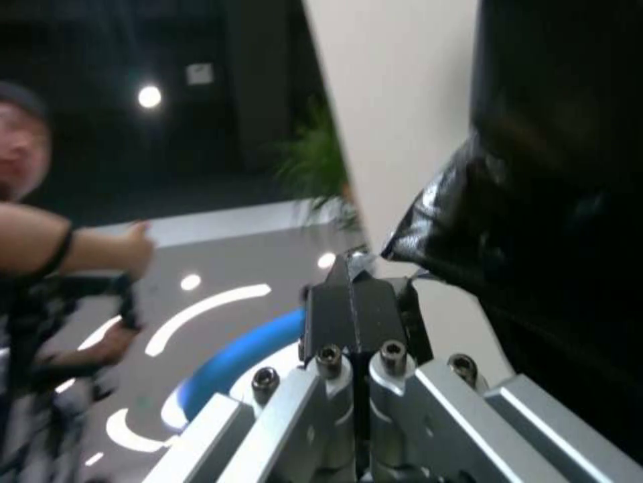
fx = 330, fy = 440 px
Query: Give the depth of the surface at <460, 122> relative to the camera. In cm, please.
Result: 40.1
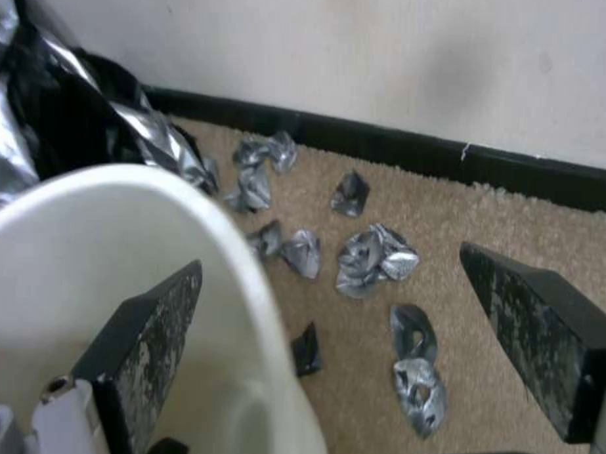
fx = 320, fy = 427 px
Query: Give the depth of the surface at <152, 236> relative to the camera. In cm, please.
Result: 19.2
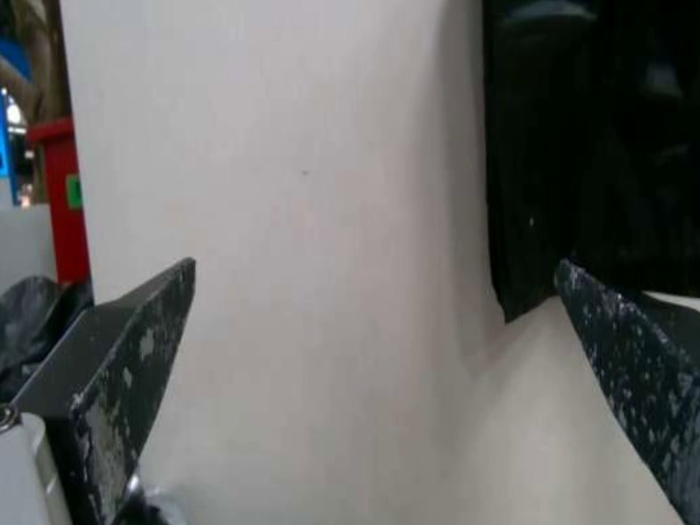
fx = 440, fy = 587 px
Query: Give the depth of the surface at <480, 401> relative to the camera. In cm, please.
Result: 48.9
